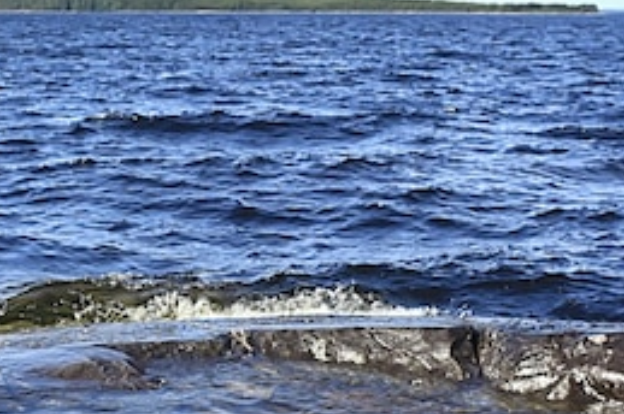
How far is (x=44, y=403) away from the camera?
12.1m

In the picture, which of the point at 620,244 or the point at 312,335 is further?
the point at 620,244

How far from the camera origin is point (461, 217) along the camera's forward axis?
78.2ft

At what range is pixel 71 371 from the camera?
13074mm

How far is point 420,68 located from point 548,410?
184 ft

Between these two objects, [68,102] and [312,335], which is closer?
[312,335]

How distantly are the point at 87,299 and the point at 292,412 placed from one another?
628 centimetres

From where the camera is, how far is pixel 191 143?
34.4 metres

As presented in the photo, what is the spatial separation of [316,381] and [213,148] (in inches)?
807

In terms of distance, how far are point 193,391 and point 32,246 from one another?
897 cm

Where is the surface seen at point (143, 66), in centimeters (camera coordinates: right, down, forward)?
(-970, -810, 7012)

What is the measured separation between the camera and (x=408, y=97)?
48.8 meters

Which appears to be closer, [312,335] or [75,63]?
[312,335]

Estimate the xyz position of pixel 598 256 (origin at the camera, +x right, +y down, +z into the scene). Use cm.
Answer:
(475, 83, 2080)

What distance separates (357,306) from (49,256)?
567cm

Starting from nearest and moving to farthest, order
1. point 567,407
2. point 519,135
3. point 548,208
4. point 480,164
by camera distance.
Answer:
point 567,407 → point 548,208 → point 480,164 → point 519,135

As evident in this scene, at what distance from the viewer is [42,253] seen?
67.2 feet

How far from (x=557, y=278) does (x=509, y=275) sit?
2.38 ft

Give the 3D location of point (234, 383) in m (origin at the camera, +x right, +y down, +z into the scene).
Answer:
(-0.83, 1.90, 13.12)

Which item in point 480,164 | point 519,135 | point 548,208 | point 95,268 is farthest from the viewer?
point 519,135

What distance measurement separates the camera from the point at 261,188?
88.3 ft

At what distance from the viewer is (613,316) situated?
17538mm

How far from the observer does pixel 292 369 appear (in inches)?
544
